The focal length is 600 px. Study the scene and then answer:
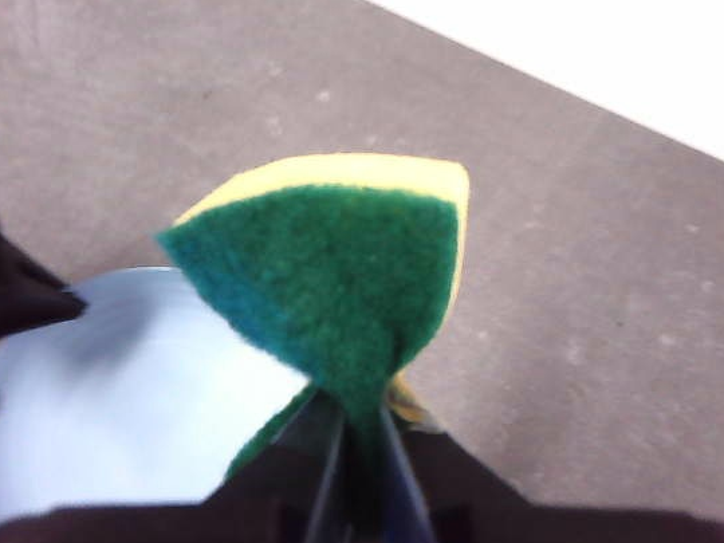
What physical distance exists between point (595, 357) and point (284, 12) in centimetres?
55.5

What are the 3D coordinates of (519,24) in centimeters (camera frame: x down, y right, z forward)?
(-28.9, 18.4, 71.1)

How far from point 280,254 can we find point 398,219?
0.03 m

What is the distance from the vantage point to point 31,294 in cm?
34.9

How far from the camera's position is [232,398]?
432 millimetres

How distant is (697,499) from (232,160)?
1.579 ft

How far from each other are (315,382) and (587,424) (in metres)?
0.39

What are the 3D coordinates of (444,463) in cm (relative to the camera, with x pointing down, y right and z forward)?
(2.9, 1.2, 9.0)

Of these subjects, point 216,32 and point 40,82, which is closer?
point 40,82

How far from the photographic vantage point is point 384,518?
10.6 centimetres

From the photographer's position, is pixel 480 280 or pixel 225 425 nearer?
pixel 225 425

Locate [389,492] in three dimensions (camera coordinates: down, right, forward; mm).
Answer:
(36, 4, 99)

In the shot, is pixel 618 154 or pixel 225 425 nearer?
pixel 225 425

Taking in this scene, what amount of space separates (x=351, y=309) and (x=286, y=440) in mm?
33

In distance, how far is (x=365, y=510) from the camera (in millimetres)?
114

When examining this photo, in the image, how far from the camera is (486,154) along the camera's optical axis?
0.64 m

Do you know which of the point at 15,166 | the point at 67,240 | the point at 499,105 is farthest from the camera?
the point at 499,105

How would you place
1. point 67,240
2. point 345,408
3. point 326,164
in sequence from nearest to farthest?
point 345,408
point 326,164
point 67,240

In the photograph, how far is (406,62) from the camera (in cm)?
72.7

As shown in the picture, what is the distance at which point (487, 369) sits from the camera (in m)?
0.48

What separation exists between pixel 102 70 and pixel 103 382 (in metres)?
0.38

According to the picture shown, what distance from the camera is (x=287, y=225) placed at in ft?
0.41

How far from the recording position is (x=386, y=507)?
10.3cm
